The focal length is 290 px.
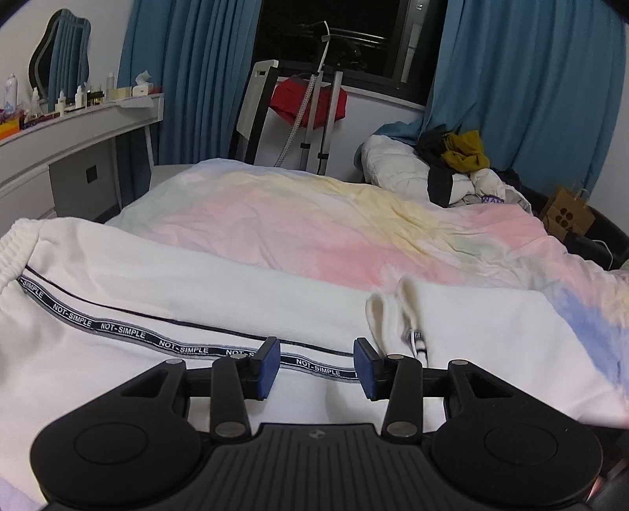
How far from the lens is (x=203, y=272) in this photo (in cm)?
27.1

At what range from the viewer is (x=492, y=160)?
1490 mm

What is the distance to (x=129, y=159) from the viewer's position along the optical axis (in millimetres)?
1610

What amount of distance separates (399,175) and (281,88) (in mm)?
844

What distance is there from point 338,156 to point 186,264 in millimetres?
1620

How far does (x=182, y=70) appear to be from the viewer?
1336mm

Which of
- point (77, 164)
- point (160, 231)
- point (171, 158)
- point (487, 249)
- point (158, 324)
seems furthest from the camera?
point (171, 158)

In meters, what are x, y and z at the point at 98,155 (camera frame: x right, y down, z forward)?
(-1.399, -0.750, 1.355)

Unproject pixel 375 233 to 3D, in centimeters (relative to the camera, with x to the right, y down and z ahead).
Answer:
(10.0, -7.4, 52.4)

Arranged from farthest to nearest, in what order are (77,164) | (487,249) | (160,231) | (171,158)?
(171,158), (77,164), (487,249), (160,231)

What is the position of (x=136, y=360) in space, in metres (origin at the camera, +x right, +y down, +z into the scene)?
(-0.143, 0.067, 0.191)

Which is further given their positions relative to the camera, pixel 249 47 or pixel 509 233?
pixel 249 47

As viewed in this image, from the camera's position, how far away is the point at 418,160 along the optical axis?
125.4 cm

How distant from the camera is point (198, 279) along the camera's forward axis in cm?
26.4

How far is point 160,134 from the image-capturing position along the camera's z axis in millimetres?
1545

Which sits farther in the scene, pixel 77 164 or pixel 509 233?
pixel 77 164

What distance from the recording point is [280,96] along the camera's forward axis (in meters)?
1.391

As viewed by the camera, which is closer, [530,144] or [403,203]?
[403,203]

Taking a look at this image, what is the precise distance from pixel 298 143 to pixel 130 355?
1634mm

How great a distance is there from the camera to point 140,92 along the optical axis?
4.129 feet

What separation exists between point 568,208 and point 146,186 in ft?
8.918

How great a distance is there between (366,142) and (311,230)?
112.4 centimetres

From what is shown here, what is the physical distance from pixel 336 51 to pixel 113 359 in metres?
1.501
